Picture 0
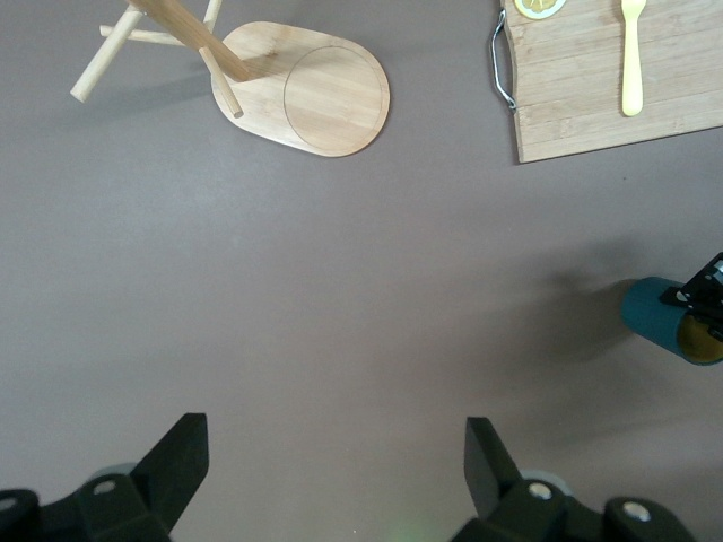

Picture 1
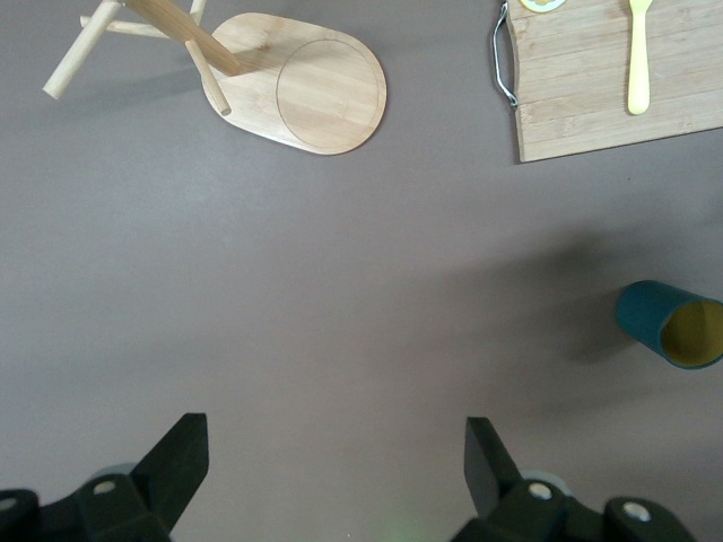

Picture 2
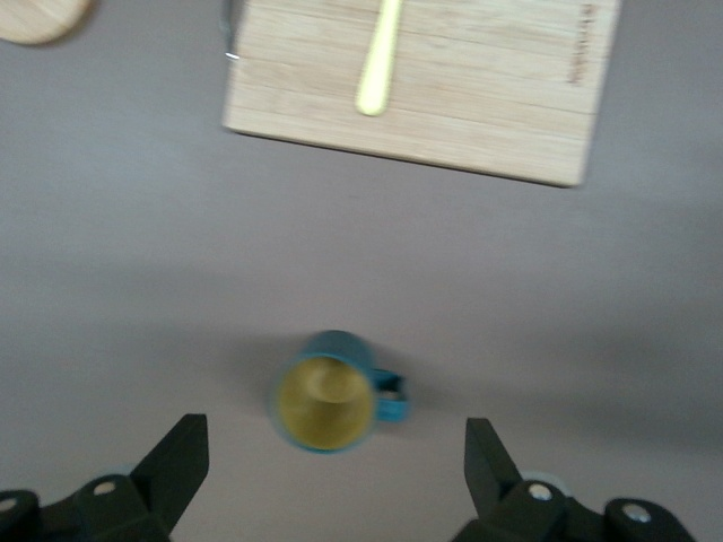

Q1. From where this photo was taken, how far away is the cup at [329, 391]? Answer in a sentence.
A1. The cup at [329, 391] is at a depth of 16.9 in.

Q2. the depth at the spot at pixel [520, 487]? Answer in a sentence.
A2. From the viewpoint of this photo, the spot at pixel [520, 487] is 4.3 in away.

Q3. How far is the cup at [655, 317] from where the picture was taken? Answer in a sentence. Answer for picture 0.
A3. The cup at [655, 317] is at a depth of 19.3 in.

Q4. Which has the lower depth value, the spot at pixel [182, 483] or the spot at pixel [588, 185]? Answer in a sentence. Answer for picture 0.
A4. The nearer to the camera, of the spot at pixel [182, 483] and the spot at pixel [588, 185], is the spot at pixel [182, 483].

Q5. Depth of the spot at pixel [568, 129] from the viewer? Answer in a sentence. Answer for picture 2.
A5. The picture puts the spot at pixel [568, 129] at a depth of 15.4 in.

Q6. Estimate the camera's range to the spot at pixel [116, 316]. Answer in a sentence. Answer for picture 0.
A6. The camera is separated from the spot at pixel [116, 316] by 23.5 in.

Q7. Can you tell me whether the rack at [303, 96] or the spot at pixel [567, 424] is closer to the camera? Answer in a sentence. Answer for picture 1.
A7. The nearer to the camera, of the rack at [303, 96] and the spot at pixel [567, 424], is the rack at [303, 96].

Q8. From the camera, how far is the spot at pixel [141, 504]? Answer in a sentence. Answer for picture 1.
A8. The camera is separated from the spot at pixel [141, 504] by 3.9 in.

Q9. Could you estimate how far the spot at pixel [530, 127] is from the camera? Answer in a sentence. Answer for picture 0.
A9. The range from the camera to the spot at pixel [530, 127] is 20.5 in.

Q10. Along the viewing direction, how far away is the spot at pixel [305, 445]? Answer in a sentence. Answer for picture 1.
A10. The estimated depth of the spot at pixel [305, 445] from the camera is 24.2 in.

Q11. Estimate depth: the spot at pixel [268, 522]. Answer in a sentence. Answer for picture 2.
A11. Seen from the camera, the spot at pixel [268, 522] lies at a depth of 17.8 in.

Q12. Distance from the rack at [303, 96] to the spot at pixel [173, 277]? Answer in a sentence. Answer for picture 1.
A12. A string stretched from the spot at pixel [173, 277] to the rack at [303, 96] would measure 11.1 in.

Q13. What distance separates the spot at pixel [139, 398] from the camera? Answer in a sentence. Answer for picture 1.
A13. The distance from the camera to the spot at pixel [139, 398] comes out to 23.8 in.

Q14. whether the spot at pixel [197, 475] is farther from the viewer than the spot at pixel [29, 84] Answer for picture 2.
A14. no

